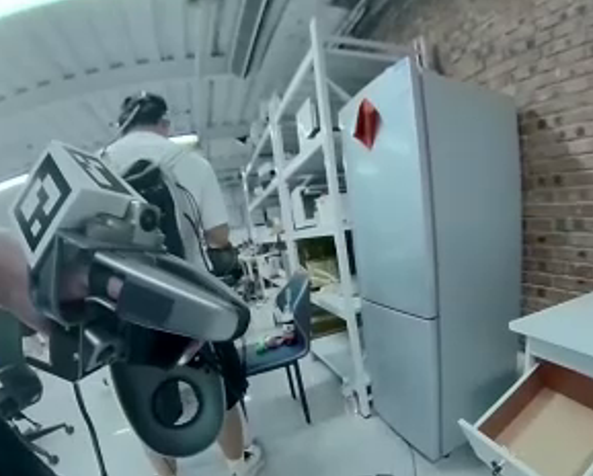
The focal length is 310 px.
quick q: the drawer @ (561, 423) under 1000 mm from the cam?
yep
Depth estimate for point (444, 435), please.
95.1 cm
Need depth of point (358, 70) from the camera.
157.2 cm
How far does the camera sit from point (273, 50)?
266.4 cm
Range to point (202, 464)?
129.6 cm
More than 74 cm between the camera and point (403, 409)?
yep
